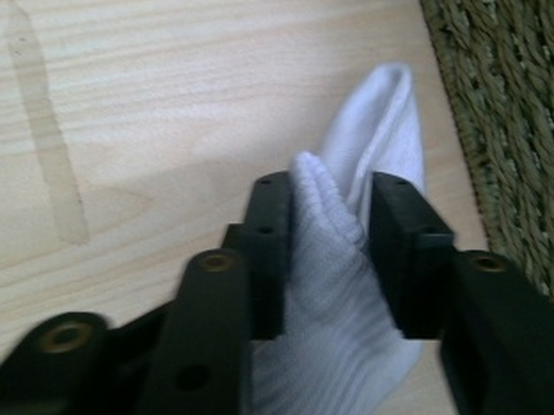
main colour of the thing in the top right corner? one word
Green

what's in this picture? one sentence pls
A black two-fingered gripper is around a pale, ribbed sock-like piece of fabric on a light wood surface, with a woven mat-like thing at the right edge.

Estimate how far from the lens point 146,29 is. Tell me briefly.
Approximately 14.9 cm.

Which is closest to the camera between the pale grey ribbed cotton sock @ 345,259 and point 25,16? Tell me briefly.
The pale grey ribbed cotton sock @ 345,259 is nearer the lens.

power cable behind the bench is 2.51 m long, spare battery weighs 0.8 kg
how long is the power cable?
2.51 m

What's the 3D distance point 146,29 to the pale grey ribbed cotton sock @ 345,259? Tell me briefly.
approx 11.8 cm

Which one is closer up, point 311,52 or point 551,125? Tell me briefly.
Point 551,125 is closer to the camera.

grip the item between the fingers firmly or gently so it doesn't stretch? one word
Gently

